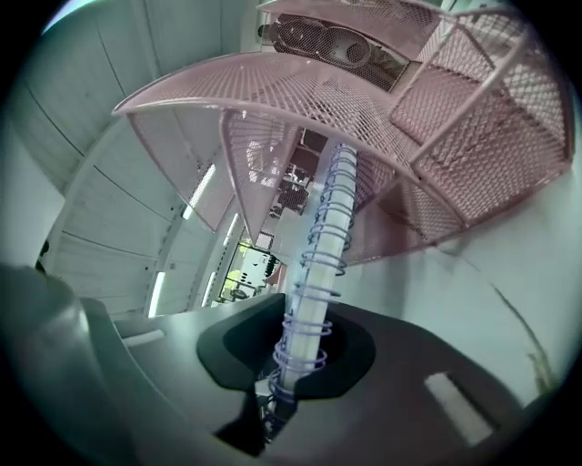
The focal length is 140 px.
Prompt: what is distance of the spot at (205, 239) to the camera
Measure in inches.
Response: 145.7

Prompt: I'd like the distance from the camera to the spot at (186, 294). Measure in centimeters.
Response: 323.8

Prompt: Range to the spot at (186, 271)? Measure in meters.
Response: 3.081

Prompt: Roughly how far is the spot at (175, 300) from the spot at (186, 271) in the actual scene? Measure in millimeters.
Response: 839

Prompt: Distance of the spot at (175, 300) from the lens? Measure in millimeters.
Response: 2714

